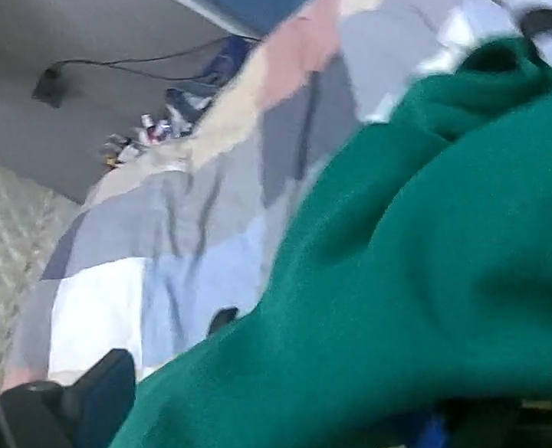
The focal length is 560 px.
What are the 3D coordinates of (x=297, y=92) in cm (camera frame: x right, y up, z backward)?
(2.8, 17.3, -73.1)

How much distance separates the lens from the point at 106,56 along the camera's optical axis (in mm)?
1537

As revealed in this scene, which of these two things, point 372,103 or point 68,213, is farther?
point 68,213

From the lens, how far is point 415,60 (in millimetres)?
525

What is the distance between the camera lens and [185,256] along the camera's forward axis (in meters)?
0.791

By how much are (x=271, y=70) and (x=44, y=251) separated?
687 millimetres

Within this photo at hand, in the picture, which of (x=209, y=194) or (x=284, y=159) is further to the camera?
(x=209, y=194)

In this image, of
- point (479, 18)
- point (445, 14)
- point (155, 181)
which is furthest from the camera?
point (155, 181)

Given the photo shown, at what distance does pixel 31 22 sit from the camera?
144.0 cm

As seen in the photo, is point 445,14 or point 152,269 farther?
point 152,269

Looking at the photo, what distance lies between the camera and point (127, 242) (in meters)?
0.857

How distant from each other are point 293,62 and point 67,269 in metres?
0.496

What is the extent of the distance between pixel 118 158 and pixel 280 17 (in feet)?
1.932

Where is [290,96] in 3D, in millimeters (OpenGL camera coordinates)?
(19, 169, -742)

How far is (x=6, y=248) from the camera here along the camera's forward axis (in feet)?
3.715

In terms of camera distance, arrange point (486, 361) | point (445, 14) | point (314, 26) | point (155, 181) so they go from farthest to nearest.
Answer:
point (155, 181) > point (314, 26) > point (445, 14) > point (486, 361)

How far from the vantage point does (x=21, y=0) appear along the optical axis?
1384 mm

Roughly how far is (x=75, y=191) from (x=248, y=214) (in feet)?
2.780

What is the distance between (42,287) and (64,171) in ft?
2.007

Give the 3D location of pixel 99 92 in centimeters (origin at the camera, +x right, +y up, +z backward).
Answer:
(-52.4, 39.4, -160.3)

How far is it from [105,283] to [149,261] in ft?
0.270

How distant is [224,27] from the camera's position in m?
1.496

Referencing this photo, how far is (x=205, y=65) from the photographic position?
1.568 metres
